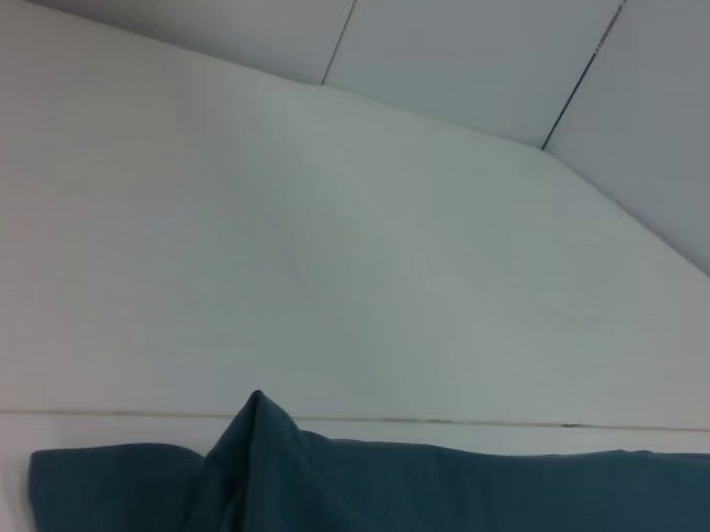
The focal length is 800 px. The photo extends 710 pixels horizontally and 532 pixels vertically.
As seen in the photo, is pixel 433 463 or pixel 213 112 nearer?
pixel 433 463

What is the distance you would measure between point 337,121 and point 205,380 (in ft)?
1.725

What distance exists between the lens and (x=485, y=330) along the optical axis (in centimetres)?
56.6

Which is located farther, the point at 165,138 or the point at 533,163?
the point at 533,163

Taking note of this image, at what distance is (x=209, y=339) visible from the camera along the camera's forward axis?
16.28 inches

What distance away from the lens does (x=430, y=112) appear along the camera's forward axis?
1.054 m

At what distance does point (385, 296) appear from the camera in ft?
1.794

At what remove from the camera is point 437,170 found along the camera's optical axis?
865 mm

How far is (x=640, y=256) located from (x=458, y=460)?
1.910 feet

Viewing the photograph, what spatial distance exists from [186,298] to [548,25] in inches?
30.82

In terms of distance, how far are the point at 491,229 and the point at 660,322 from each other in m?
0.175

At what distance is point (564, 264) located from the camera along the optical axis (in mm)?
771

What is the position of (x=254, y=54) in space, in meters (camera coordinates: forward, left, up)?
(0.907, 0.113, 0.238)

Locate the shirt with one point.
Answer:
(257,493)

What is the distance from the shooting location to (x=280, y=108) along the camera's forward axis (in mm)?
815

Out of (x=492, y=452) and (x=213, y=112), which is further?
(x=213, y=112)

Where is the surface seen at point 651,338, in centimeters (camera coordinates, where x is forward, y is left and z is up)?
(69.9, -25.4, -6.2)

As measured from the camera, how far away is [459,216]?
0.762 m
